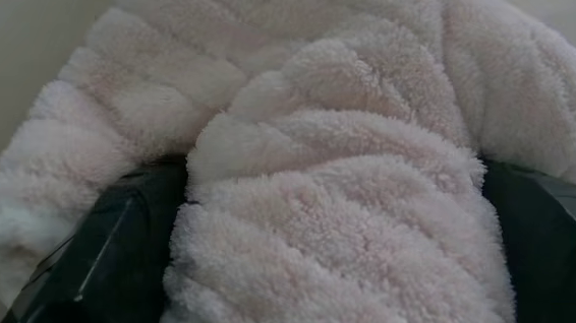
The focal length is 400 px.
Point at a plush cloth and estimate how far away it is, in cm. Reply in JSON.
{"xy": [321, 147], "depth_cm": 7.1}
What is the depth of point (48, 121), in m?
0.082
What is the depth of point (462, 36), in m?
0.085
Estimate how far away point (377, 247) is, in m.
0.063
